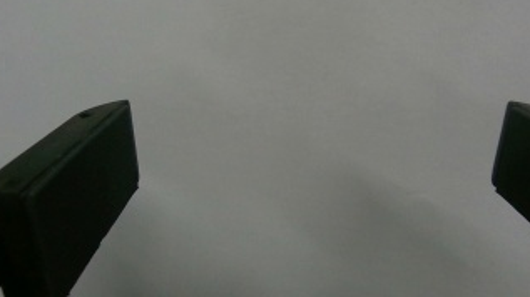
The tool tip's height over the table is 3.6cm.
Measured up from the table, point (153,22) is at 0.0cm.
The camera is 14.3cm above the table.
